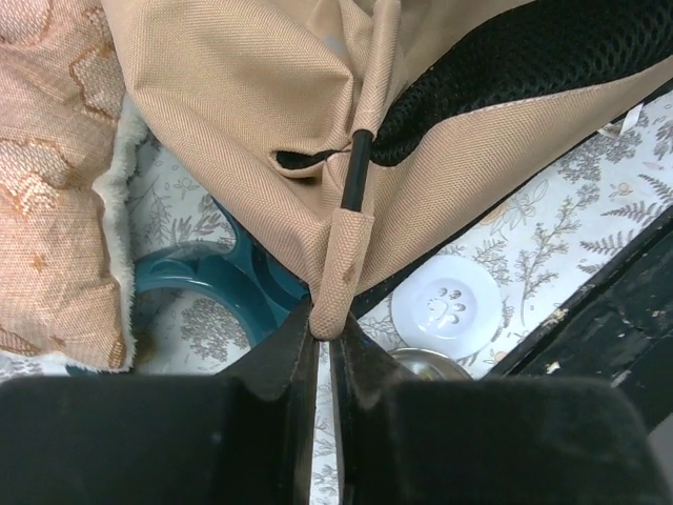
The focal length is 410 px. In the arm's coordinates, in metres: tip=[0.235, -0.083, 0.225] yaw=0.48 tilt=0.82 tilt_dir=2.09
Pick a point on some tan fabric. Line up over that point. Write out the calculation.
Tan fabric: at (61, 84)
Spot straight below the gripper: (324, 306)
Offset right in the image ≈ -0.184 m
Offset up in the image ≈ 0.124 m
Image right, in the arm's axes = (cos(yaw), sin(yaw)) = (cos(0.48), sin(0.48)) = (0.887, 0.462)
Image up, in the arm's axes = (-sin(yaw), cos(yaw)) = (-0.462, 0.887)
Move = offset right * image right + offset up * image up = -0.184 * (0.887, 0.462) + 0.124 * (-0.462, 0.887) = (-0.220, 0.025) m
New position = tip + move = (0.235, -0.083) + (-0.220, 0.025) = (0.015, -0.058) m
Distance to move = sqrt((-0.220)^2 + 0.025^2) = 0.221 m
Already lined up (within 0.02 m)? 0.221 >= 0.02, so no
